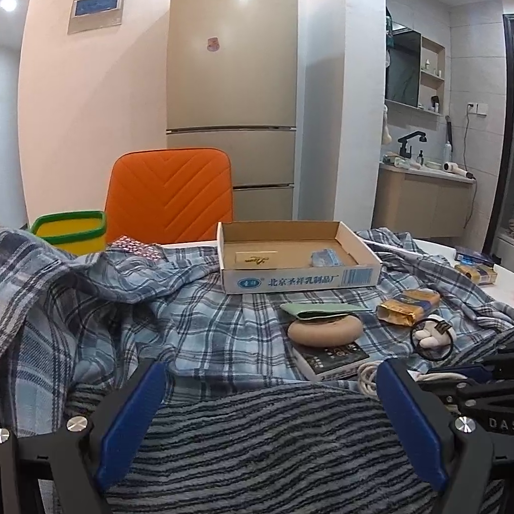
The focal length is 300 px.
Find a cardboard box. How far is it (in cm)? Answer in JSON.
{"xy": [283, 247], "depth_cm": 56.7}
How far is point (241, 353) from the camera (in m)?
0.309
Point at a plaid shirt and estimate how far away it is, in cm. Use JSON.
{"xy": [36, 320], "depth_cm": 14.5}
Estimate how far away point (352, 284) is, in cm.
45.2
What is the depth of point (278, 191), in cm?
126.0
